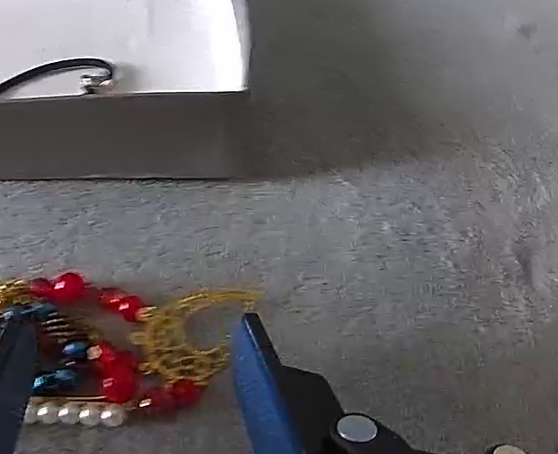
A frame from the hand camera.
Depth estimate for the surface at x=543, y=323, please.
I'd say 16.1 centimetres.

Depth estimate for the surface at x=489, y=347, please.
I'd say 15.3 centimetres.

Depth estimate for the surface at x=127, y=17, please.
I'd say 25.2 centimetres.

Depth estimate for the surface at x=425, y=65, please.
I'd say 26.0 centimetres.

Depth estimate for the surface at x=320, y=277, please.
I'd say 16.3 centimetres.

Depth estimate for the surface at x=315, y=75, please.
I'd say 23.9 centimetres.

